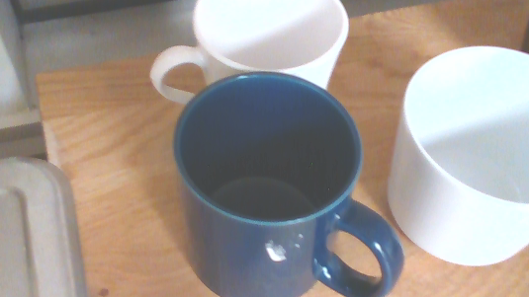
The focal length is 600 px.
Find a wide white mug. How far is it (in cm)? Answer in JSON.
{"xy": [484, 153], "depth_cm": 35.5}
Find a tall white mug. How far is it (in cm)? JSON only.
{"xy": [267, 21], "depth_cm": 34.8}
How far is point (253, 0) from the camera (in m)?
0.34
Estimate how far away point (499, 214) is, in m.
0.27
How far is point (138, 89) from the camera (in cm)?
38.7
